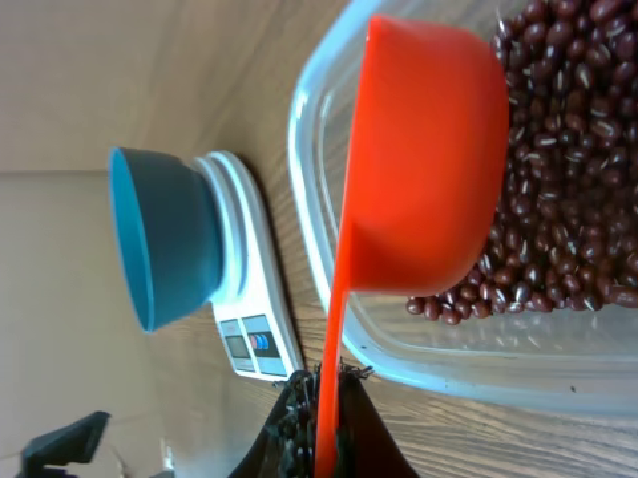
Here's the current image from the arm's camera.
The front-to-back separation from the spot at pixel (443, 429) back to the spot at pixel (219, 53) is 192 mm.
The photo places the spot at pixel (596, 185) at a depth of 121 mm.
Of the spot at pixel (48, 307) and the spot at pixel (512, 426), the one nearer the lens is the spot at pixel (512, 426).
The spot at pixel (348, 412) has a depth from the camera of 72 mm.
The z-distance from the camera to the spot at pixel (121, 414) is 1072 mm.
The real-world distance between the spot at pixel (443, 429) and the spot at pixel (512, 426) is approximately 47 mm.
